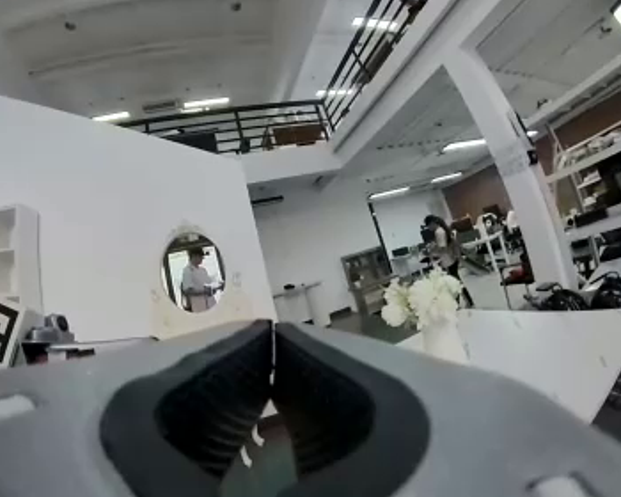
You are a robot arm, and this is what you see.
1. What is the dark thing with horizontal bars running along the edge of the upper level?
It is a metal railing.
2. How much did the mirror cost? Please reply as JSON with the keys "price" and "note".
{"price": null, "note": "The photo can't show what the mirror cost."}
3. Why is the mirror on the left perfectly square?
The mirror is actually oval, not square.
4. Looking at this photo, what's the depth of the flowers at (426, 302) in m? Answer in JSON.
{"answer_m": 0.49}
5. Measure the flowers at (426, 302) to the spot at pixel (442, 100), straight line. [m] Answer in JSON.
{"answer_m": 3.70}
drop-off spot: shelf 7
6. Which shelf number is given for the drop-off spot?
The drop-off spot is shelf 7.
